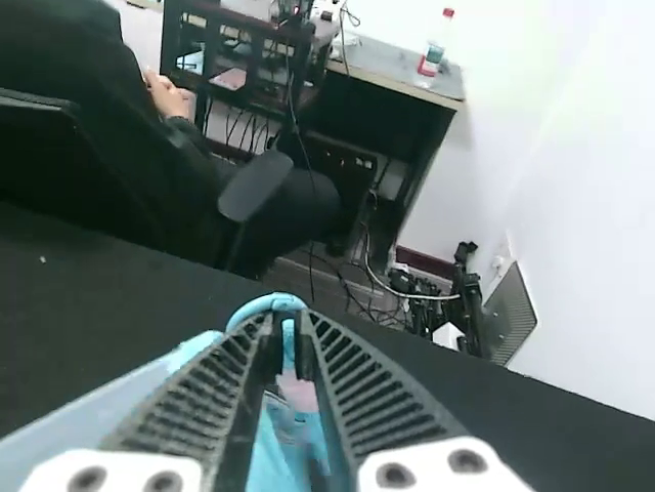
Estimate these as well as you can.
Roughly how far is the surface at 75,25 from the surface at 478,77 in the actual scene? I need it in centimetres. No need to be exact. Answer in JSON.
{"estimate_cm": 117}

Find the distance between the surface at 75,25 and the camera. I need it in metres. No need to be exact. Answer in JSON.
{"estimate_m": 0.50}

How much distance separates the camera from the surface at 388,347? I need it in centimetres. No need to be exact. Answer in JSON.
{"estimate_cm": 38}

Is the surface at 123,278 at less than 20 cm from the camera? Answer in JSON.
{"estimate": false}

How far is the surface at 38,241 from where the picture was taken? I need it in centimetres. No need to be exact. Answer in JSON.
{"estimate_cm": 38}

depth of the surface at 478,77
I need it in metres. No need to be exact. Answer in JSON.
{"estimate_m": 1.38}

